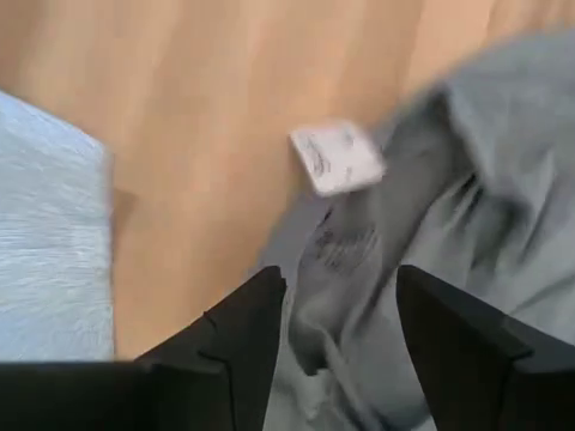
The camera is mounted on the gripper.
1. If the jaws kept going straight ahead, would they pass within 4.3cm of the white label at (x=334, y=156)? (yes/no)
yes
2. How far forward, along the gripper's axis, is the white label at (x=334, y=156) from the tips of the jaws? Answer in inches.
around 3.9in
